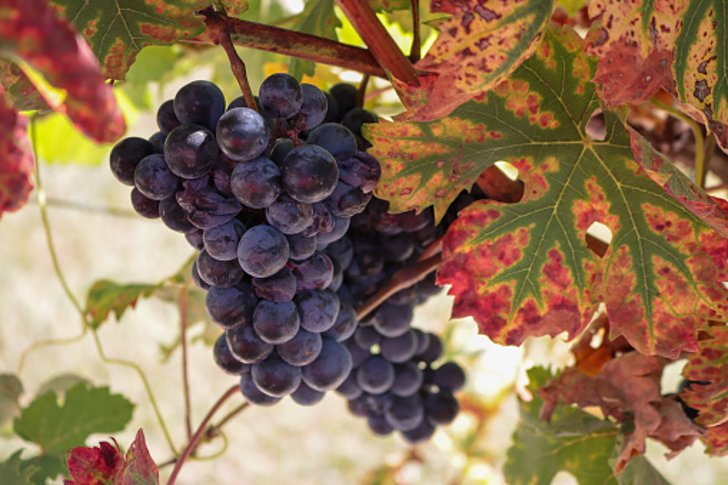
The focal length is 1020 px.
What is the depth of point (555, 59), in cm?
31.6
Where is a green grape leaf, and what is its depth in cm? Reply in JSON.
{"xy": [72, 418], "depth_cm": 42.8}
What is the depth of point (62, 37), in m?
0.21
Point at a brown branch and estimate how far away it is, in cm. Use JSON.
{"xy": [296, 46], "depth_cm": 30.5}
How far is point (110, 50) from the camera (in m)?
0.30
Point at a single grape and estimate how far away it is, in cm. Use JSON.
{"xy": [309, 173], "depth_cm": 28.5}
